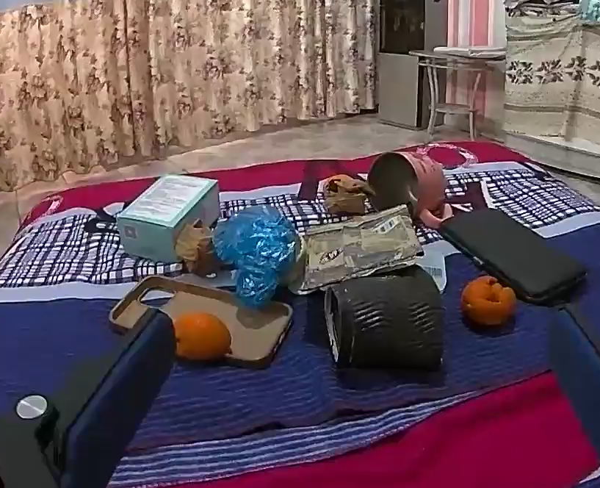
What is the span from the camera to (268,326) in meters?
0.36

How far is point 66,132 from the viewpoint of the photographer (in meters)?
2.11

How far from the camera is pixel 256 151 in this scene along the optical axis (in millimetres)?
2546

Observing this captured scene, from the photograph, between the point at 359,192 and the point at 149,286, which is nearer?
the point at 149,286

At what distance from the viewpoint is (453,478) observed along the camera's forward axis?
21.9 cm

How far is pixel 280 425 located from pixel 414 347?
3.95 inches

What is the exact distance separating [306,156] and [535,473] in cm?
230.1

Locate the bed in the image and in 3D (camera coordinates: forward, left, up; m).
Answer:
[359,461], at (0.241, -0.031, -0.127)

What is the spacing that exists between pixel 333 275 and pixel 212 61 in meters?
2.43

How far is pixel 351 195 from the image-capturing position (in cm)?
49.2

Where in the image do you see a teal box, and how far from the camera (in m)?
(168,211), 0.448 m

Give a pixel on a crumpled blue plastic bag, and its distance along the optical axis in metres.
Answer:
[260,251], 0.377 metres

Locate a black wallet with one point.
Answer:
(513, 251)

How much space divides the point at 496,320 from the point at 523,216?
0.22 meters

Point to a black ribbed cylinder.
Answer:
(388, 325)

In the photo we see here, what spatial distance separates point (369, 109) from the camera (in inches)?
124.72

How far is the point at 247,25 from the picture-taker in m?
2.48

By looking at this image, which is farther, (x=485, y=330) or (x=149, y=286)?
(x=149, y=286)

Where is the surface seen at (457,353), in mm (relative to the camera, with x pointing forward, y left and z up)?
(311, -112, -82)

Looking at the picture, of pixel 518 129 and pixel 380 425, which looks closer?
pixel 380 425

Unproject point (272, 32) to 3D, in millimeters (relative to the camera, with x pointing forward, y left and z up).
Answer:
(2586, 198, 1289)

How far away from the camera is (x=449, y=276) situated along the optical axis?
1.310 feet

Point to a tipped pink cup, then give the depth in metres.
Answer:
[418, 181], 0.466 metres
